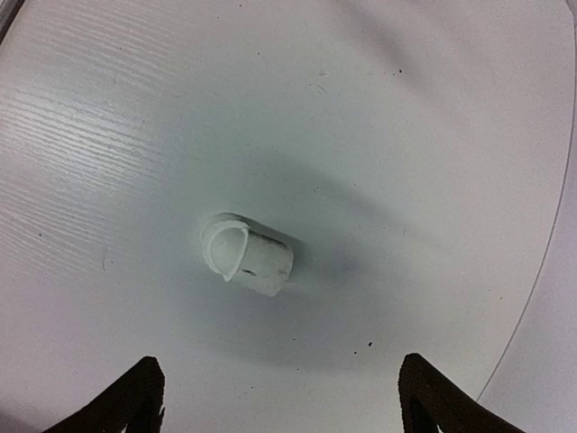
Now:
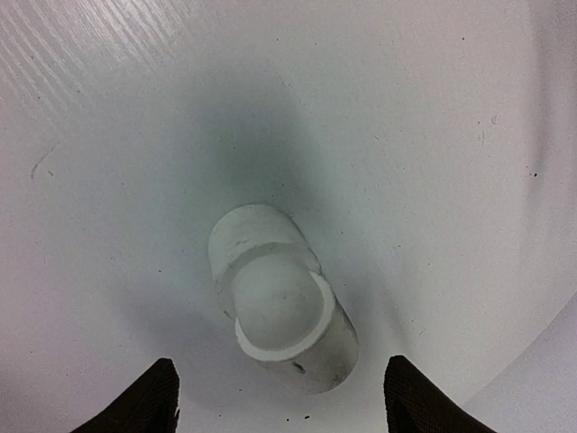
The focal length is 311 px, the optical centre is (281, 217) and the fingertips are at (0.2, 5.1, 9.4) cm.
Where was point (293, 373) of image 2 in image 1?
[251, 278]
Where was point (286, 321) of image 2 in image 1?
[229, 253]
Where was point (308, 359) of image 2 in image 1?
[248, 264]
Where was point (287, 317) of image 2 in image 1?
[229, 251]
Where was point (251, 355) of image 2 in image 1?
[227, 280]
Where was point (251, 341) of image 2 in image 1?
[222, 272]
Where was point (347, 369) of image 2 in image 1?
[285, 264]
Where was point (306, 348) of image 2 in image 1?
[241, 259]
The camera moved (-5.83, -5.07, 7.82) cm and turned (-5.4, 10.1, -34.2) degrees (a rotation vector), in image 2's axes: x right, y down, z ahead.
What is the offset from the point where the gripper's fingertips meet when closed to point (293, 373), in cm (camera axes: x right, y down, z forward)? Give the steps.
Match in image 1: (251, 278)
Lens distortion: too large to triangulate
Depth by eye ≈ 8.2 cm
Right of the camera ≈ 0.3 cm
Down from the camera ≈ 4.5 cm
From the fingertips = (right, down, depth) - fingertips = (0.3, 4.5, 8.2) - (0.2, 5.1, 9.4) = (0.1, -0.6, -1.2) cm
Between the fingers? maybe
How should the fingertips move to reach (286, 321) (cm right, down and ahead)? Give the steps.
Match in image 1: (229, 253)
Lens distortion: small
Without the rotation = (229, 253) rotated by (5.4, -10.1, 34.2) degrees = (170, 173)
Parallax in y = 173 - 321 = -148 px
Pixels from centre = 173 - 217 = -44 px
Depth = (focal length · move down - pixels from centre · move ahead) / parallax = (311 · (-5.07) - (-44) · 7.82) / (-148) = (-1576.77 - (-344.08)) / (-148) = -1232.69 / (-148) = 8.3 cm
Right of the camera = (x - centre x) · depth / focal length = (286 - 281) · 8.3 / 311 = 0.1 cm
Down from the camera = (y - centre y) · depth / focal length = (321 - 217) · 8.3 / 311 = 2.8 cm
From the fingertips = (right, down, depth) - fingertips = (0.1, 2.8, 8.3) - (0.2, 5.1, 9.4) = (-0.1, -2.3, -1.1) cm
Between the fingers? no
